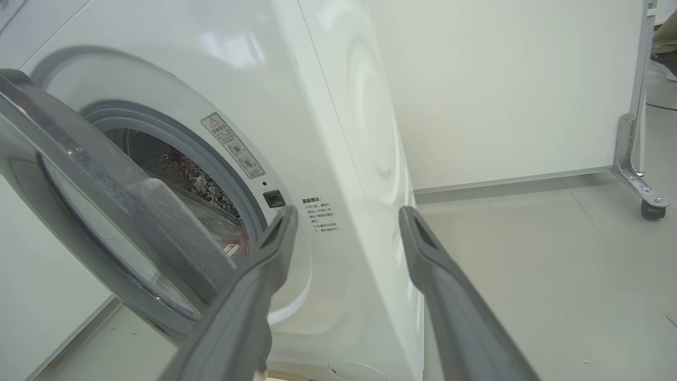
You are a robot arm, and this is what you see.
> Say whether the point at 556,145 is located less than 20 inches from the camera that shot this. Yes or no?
No
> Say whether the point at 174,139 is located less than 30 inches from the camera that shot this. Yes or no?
Yes
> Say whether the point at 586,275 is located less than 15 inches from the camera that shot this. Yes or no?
No
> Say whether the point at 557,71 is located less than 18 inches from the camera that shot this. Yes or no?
No
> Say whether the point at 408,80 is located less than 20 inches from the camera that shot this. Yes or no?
No
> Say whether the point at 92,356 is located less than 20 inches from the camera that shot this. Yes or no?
No
